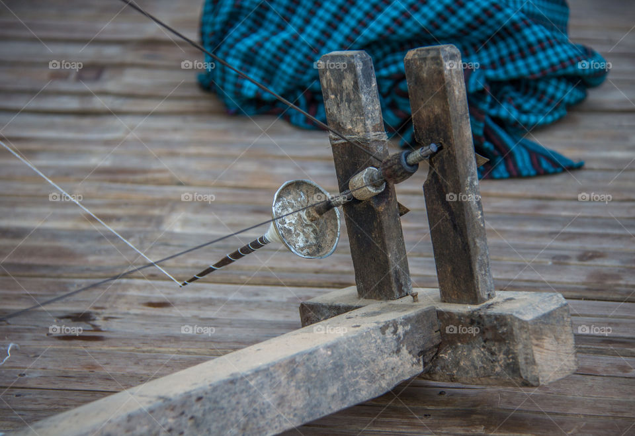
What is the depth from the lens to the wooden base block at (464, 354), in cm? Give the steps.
Opposite edges: (301, 325), (574, 335)
Physical size parallel to the image plane: about 25.4 cm
Size in the image = sqrt((574 - 301)^2 + (335 - 325)^2) = 273 px
Focal length: about 1380 px
Depth = focal length * physical size / size in the image = 1380 * 25.4 / 273 = 128.4 cm
